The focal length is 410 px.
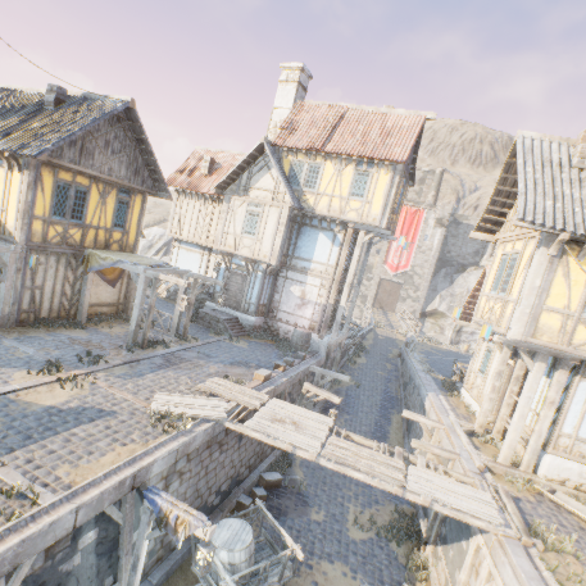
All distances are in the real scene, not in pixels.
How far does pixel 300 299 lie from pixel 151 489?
15094mm

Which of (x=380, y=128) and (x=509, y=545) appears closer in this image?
(x=509, y=545)

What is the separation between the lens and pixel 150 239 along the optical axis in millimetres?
61436

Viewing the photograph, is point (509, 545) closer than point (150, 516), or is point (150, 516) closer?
point (150, 516)

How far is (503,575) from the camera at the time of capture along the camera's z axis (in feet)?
27.2

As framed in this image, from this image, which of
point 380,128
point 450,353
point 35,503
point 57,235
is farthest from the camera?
point 450,353

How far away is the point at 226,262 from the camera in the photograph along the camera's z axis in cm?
2218

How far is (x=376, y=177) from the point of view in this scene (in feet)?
66.2

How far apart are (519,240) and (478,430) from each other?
687 cm

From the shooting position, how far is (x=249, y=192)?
72.8ft

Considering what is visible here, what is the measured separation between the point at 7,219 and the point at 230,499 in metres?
11.9

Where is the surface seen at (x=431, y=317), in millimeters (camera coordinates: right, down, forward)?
(17482, 3201, 54500)

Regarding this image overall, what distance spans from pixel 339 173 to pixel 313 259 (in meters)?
4.42

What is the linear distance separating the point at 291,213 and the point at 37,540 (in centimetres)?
1779

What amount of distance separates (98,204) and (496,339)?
1489 cm

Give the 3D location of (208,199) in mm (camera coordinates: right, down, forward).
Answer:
(-5156, -5579, 24382)

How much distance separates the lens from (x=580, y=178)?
40.8 feet

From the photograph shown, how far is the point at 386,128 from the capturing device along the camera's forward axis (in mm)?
21194

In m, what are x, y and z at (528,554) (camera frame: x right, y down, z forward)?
(4.85, 5.45, 8.80)

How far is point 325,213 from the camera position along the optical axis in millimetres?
20951

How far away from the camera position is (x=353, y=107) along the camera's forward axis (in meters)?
22.5

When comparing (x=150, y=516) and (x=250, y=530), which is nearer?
(x=150, y=516)

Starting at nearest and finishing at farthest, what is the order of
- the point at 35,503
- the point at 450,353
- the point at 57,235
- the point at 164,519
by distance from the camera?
the point at 35,503, the point at 164,519, the point at 57,235, the point at 450,353
